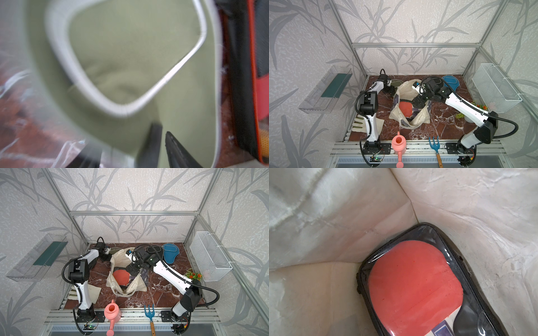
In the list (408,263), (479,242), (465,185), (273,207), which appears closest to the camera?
(273,207)

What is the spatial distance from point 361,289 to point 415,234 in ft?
0.45

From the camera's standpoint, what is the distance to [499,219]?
0.13 meters

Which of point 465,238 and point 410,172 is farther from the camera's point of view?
point 465,238

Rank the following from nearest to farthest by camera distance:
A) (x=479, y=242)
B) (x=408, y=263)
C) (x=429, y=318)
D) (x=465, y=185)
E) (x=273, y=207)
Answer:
(x=273, y=207), (x=465, y=185), (x=479, y=242), (x=429, y=318), (x=408, y=263)

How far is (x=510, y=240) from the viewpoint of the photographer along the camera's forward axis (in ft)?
0.49

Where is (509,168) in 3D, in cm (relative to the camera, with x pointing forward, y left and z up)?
(8.8, -6.1, 4.5)

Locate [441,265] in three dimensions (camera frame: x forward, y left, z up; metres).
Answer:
(0.271, -0.067, -0.022)

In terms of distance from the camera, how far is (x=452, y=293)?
25.2cm

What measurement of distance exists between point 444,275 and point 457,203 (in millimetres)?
136

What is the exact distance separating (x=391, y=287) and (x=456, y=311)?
0.390ft

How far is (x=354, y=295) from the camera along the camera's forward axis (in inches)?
12.03

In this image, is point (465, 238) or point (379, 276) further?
point (379, 276)

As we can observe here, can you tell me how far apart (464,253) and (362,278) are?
0.19 m

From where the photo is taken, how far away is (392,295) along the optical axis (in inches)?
11.16

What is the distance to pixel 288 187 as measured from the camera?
0.328ft

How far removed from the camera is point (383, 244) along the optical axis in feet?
1.01

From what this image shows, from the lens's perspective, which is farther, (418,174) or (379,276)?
(379,276)

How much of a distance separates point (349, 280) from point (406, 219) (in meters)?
0.14

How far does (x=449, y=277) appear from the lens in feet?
0.85

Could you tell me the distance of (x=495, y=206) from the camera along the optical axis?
12.2 cm

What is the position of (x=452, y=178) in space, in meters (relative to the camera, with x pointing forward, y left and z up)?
(0.126, -0.039, 0.053)

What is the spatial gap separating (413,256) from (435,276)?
0.05 metres
